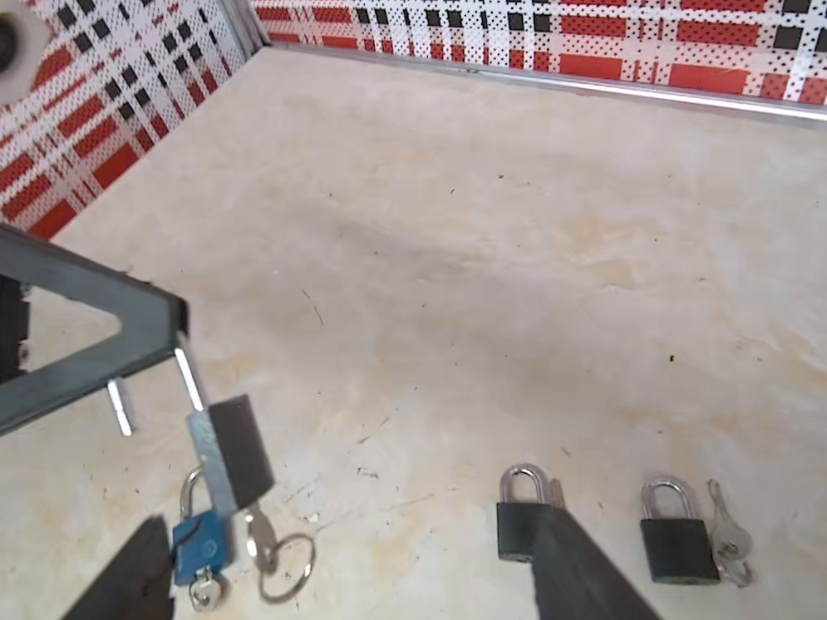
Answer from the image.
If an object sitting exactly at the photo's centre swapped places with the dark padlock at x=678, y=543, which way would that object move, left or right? right
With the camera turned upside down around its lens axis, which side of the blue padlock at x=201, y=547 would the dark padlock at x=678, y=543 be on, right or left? left
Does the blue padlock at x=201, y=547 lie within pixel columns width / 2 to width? no
